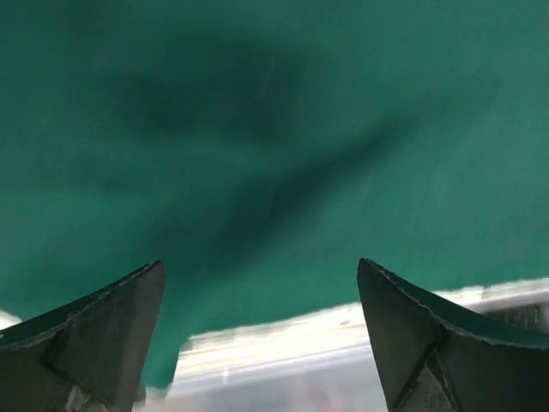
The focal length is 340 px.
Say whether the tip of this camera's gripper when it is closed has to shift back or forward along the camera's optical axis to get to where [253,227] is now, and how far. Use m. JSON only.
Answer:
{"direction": "forward", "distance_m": 0.056}

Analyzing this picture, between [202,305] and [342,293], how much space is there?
121 mm

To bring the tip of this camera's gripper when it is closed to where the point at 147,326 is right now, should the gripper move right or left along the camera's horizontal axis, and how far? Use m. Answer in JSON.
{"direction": "left", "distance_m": 0.042}

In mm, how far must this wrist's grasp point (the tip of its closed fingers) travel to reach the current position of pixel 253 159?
54

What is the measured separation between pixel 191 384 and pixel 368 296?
1.029 feet

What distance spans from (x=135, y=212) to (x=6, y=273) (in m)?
0.082

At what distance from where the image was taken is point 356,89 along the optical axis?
153 mm

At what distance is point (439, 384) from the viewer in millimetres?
76

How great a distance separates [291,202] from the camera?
19.8 centimetres

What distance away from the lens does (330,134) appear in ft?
0.552

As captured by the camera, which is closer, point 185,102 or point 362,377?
point 185,102

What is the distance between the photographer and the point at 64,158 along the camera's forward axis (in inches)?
5.62

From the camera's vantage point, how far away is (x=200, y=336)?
29.3 centimetres

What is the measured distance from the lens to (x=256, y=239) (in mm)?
213

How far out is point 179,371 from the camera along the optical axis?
1.096ft

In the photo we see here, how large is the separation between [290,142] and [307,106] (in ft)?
0.066

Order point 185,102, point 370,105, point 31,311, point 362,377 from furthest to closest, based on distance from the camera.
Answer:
point 362,377, point 31,311, point 370,105, point 185,102

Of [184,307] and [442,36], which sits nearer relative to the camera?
[442,36]

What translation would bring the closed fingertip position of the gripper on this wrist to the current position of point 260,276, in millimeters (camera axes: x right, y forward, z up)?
(-6, 97, -25)

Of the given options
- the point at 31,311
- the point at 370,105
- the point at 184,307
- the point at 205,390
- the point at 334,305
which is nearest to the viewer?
the point at 370,105

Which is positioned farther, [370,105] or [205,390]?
[205,390]

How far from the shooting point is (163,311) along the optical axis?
0.246 meters

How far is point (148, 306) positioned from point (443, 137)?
6.90 inches

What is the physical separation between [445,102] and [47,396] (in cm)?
19.3

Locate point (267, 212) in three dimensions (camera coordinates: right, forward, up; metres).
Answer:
(-0.008, 0.198, -0.002)

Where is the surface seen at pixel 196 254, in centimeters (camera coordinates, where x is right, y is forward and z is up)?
(-5.3, 20.9, -2.9)

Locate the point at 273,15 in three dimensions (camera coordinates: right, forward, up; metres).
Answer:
(-0.003, 0.121, 0.071)
